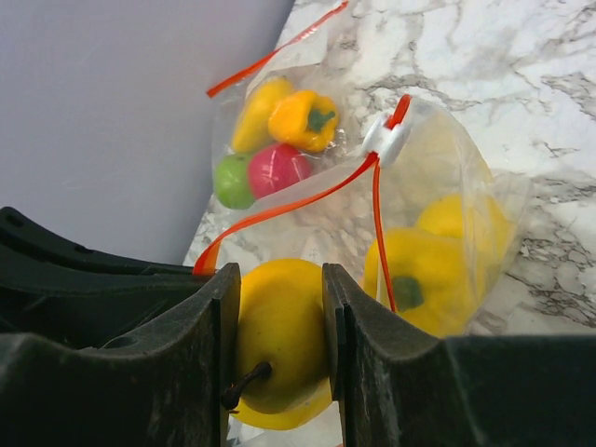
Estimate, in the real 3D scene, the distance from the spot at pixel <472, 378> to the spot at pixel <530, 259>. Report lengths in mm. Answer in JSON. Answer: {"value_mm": 319}
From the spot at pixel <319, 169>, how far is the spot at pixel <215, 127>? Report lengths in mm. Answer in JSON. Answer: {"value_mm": 213}
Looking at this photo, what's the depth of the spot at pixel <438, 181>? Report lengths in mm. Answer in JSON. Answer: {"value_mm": 367}
